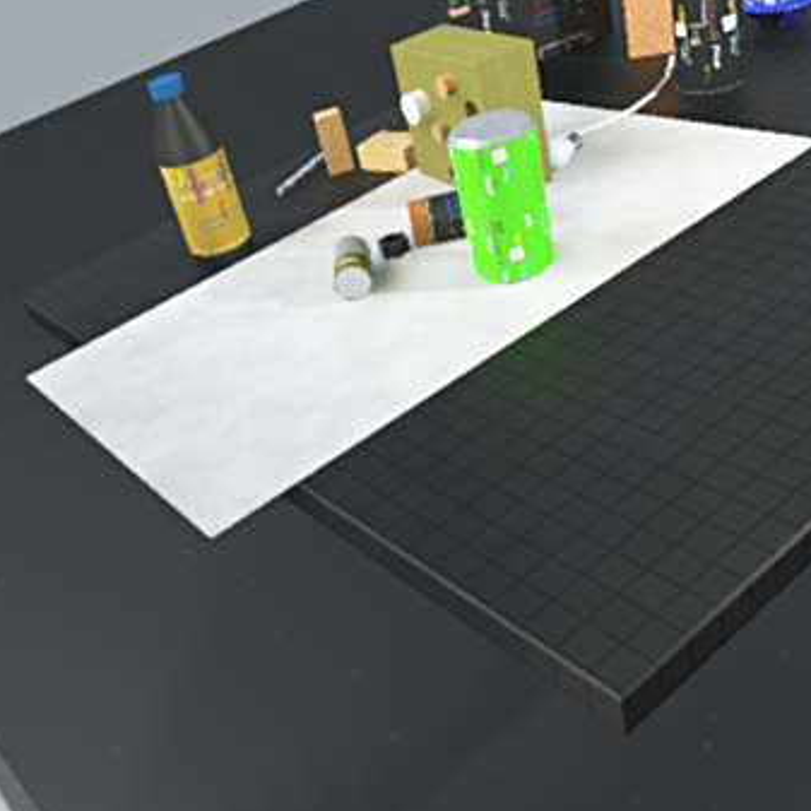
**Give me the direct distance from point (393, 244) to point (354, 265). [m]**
0.07

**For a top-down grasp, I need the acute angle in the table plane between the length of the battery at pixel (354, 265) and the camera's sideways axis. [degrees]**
87

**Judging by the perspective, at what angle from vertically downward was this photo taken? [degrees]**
57

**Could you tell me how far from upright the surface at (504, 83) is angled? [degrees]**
0

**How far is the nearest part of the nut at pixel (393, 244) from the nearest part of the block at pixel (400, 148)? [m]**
0.17

